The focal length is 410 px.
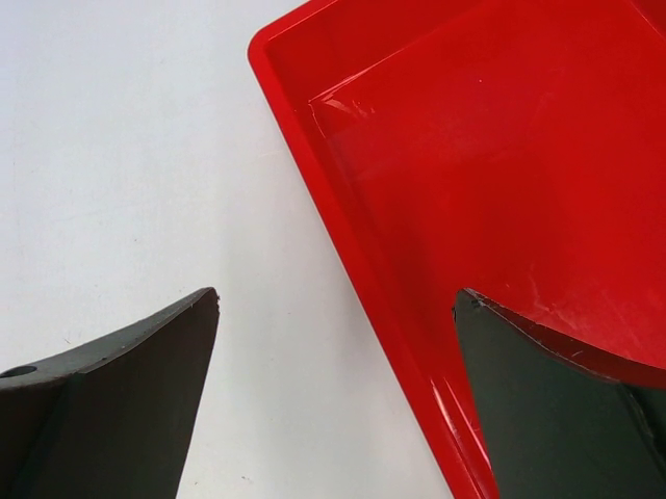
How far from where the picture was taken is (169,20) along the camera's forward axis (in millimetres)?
435

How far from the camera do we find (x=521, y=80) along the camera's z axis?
0.309m

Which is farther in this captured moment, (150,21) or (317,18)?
(150,21)

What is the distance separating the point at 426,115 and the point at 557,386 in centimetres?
27.7

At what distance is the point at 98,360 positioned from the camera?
0.085 meters

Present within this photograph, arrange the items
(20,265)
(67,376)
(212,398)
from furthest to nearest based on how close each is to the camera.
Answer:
(20,265) → (212,398) → (67,376)

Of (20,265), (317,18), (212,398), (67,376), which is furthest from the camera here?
(20,265)

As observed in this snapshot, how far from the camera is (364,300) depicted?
24.0cm

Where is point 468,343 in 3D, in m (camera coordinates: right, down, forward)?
(0.043, 0.028, 0.134)

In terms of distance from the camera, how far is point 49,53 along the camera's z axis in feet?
1.522

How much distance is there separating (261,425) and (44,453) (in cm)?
26.5

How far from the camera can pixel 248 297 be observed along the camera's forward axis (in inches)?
13.24

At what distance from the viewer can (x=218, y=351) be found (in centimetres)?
33.3

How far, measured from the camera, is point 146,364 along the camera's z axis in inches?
3.80

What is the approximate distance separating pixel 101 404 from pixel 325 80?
0.305 m

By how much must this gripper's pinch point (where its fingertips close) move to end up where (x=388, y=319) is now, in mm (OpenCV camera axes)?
(31, 19, 85)

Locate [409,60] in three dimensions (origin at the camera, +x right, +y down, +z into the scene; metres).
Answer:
(0.060, -0.158, 0.331)

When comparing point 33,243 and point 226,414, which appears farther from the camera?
point 33,243

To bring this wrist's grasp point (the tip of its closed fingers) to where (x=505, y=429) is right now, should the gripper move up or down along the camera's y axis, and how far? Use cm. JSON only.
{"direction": "down", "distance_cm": 2.8}

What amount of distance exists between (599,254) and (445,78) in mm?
172

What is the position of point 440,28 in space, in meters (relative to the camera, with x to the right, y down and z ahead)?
(0.086, -0.184, 0.330)

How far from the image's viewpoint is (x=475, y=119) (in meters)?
0.311

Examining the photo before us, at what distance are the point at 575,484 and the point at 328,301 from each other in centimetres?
24.9

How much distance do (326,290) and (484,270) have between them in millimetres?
118

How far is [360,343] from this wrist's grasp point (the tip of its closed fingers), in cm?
16.8

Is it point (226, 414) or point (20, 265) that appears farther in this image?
point (20, 265)

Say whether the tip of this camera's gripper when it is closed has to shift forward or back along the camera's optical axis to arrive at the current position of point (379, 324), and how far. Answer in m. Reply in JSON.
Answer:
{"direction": "forward", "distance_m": 0.086}
